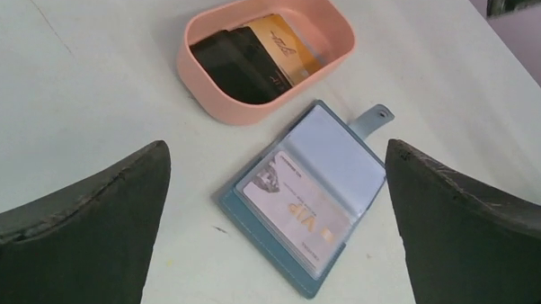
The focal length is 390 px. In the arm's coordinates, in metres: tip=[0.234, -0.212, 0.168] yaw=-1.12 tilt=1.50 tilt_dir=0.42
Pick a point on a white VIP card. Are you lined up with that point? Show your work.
White VIP card: at (309, 219)
Where the gripper would land, going straight down: (180, 248)
Offset right in the image ≈ 0.099 m
Offset up in the image ≈ 0.032 m
Image right, in the arm's axes = (cos(yaw), sin(yaw)) = (cos(-1.12), sin(-1.12)) = (0.436, -0.900)
Image up, in the arm's axes = (-sin(yaw), cos(yaw)) = (0.900, 0.436)
Move = offset right × image right + offset up × image up = 0.099 × (0.436, -0.900) + 0.032 × (0.900, 0.436) = (0.072, -0.075) m
Goal = tip + move = (0.234, -0.212) + (0.072, -0.075) = (0.306, -0.287) m
Length of the move = √(0.072² + (-0.075)²) = 0.104 m
Lined up (within 0.02 m)? 0.104 ≥ 0.02, so no
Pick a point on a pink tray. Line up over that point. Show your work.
Pink tray: at (294, 0)
Where the gripper would land, going straight down: (180, 248)
Offset right in the image ≈ 0.082 m
Offset up in the image ≈ 0.270 m
Image right, in the arm's axes = (cos(yaw), sin(yaw)) = (cos(-1.12), sin(-1.12)) = (0.436, -0.900)
Image up, in the arm's axes = (-sin(yaw), cos(yaw)) = (0.900, 0.436)
Move = offset right × image right + offset up × image up = 0.082 × (0.436, -0.900) + 0.270 × (0.900, 0.436) = (0.279, 0.044) m
Goal = tip + move = (0.234, -0.212) + (0.279, 0.044) = (0.513, -0.168) m
Length of the move = √(0.279² + 0.044²) = 0.282 m
Already lined up (within 0.02 m)? 0.282 ≥ 0.02, so no
